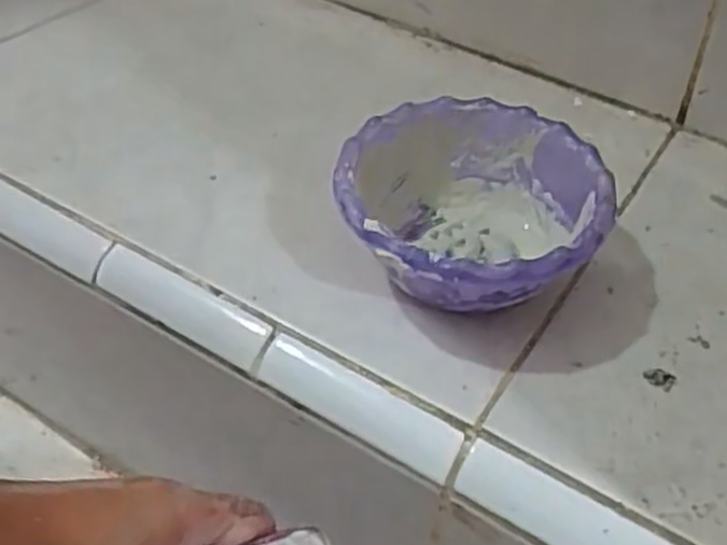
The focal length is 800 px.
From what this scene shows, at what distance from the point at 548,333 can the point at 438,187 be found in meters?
0.103

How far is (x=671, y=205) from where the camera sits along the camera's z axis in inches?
17.22

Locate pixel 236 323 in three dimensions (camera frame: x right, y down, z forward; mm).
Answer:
(-57, 23, 388)

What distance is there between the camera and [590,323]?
37.9 centimetres

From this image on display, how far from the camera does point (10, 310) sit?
53.6cm

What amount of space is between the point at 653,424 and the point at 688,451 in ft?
0.058

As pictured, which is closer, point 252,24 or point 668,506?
point 668,506

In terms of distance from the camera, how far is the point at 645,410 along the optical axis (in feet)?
1.123

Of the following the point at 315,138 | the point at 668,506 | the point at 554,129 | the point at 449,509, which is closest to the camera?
the point at 668,506

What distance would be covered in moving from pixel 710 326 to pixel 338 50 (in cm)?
32.2

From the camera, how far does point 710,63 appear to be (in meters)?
0.459

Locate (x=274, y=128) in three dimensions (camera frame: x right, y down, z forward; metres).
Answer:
(-0.051, -0.085, 0.475)

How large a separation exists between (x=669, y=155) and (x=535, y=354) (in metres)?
0.192

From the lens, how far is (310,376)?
0.371 m

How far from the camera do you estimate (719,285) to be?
1.295 feet

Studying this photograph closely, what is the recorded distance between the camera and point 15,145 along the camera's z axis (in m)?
0.457

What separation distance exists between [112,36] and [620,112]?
1.135 ft

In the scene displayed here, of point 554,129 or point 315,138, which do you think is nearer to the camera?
point 554,129

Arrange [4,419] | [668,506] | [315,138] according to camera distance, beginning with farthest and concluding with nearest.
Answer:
[4,419] > [315,138] > [668,506]

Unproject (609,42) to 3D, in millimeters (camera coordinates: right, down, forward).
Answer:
(159, -149, 492)

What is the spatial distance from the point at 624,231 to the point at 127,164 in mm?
274

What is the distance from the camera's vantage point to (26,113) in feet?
1.577

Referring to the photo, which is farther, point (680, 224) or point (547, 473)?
point (680, 224)
